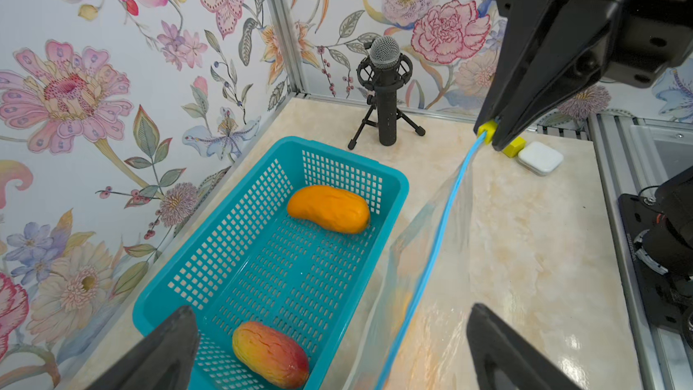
(1) Which of the orange mango at (328, 209) and the red-yellow mango at (270, 354) is the camera farther from? Reply in plain English.
Solution: Of the two, the orange mango at (328, 209) and the red-yellow mango at (270, 354), the farther is the orange mango.
(2) Please determine how far apart the orange mango at (328, 209) and the red-yellow mango at (270, 354) are. Report lengths in millimetres. A rough figure will do. Reply in plain English.
Solution: The orange mango at (328, 209) and the red-yellow mango at (270, 354) sit about 203 millimeters from each other.
